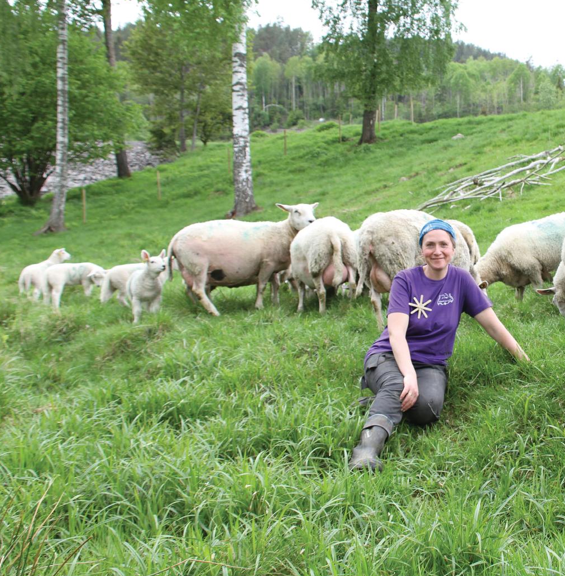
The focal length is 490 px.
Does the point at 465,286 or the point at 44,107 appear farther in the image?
the point at 44,107

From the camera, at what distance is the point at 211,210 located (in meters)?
18.3

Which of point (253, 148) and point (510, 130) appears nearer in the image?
point (510, 130)

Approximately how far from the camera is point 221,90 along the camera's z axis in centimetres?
3639

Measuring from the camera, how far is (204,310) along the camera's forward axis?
7.00m

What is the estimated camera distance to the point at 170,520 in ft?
8.10

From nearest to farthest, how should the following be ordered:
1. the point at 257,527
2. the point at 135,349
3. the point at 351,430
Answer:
the point at 257,527
the point at 351,430
the point at 135,349

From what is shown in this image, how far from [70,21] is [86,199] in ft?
24.1

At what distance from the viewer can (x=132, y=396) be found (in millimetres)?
3915

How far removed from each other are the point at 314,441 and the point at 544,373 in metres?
1.67

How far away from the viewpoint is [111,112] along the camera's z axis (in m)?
21.1

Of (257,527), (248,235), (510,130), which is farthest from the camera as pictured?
(510,130)

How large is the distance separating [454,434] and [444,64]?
22.4m

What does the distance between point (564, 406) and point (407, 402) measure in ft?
3.20

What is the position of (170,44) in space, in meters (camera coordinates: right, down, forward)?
(-3.51, -7.65, 15.37)

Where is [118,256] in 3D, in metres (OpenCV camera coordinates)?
(-4.45, -0.86, 13.29)

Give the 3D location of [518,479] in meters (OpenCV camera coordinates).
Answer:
(1.30, 1.05, 2.70)

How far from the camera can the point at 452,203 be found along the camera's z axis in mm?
11882

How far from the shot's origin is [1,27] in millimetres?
15630

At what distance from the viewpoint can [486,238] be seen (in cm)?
886

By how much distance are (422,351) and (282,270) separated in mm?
4189

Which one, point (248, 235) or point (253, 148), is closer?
point (248, 235)

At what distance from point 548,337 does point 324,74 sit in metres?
21.0
